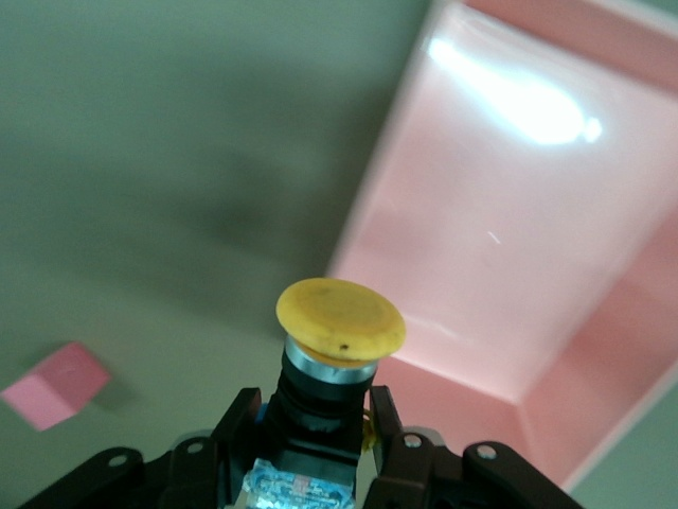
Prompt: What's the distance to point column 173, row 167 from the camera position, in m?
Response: 0.37 meters.

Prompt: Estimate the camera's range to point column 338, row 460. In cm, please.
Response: 13 centimeters.

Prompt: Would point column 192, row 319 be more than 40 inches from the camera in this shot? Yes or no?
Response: No.

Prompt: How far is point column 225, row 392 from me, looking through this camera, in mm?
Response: 466 millimeters.

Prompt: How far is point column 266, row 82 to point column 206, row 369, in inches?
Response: 12 inches.

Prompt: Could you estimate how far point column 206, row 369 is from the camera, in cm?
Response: 46 centimeters.

